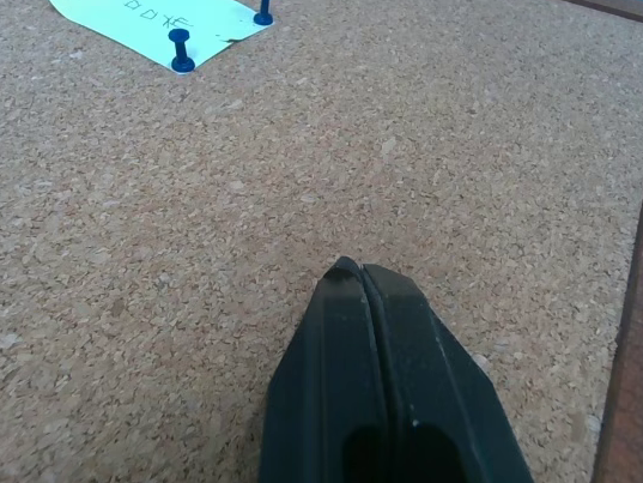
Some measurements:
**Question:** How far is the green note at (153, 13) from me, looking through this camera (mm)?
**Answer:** Depth: 180 millimetres.

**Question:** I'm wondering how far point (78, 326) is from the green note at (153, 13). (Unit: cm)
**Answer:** About 13.6 centimetres.

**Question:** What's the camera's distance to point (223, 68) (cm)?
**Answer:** 16.0 centimetres or so.

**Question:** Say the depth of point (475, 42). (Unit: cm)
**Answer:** Somewhere near 18.4 centimetres.

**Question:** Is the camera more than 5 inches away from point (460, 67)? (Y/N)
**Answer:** Y

